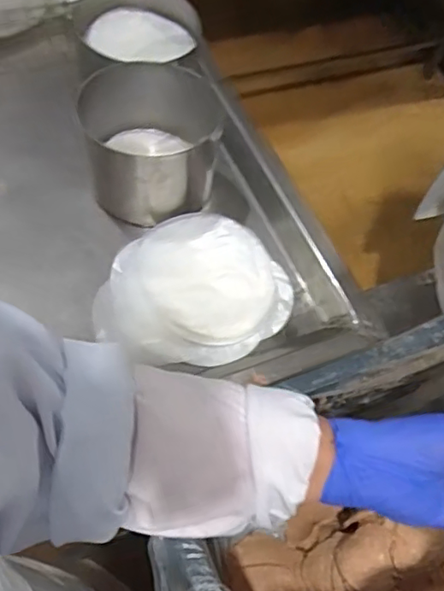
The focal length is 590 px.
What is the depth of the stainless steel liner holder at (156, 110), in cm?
65.5
